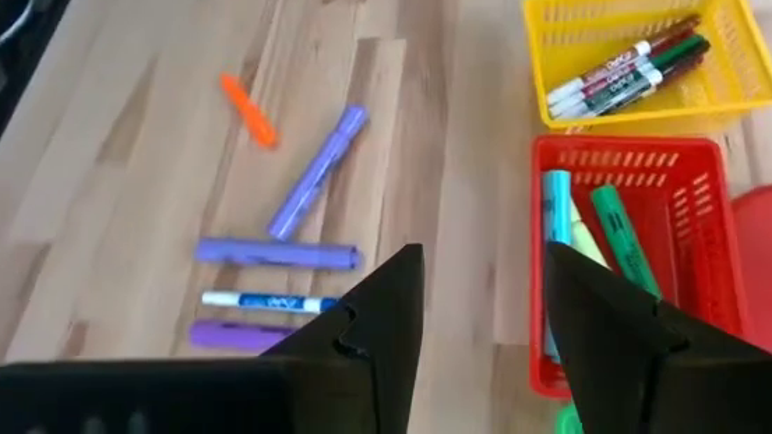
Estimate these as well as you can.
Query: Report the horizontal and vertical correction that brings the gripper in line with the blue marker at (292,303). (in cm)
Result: Left 11.7 cm, then down 13.2 cm
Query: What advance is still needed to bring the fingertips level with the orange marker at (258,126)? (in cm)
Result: 26.6 cm
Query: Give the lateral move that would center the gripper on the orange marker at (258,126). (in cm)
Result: Left 16.6 cm
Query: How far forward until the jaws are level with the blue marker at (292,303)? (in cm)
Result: 16.5 cm
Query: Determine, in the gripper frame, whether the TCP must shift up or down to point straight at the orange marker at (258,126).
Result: Down
